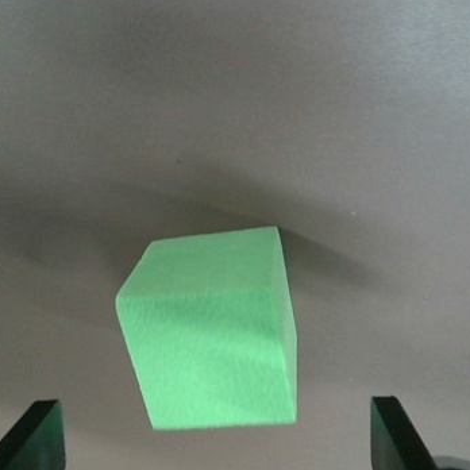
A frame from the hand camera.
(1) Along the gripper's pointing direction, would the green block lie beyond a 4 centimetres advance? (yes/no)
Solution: No
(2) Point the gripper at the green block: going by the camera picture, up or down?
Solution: up
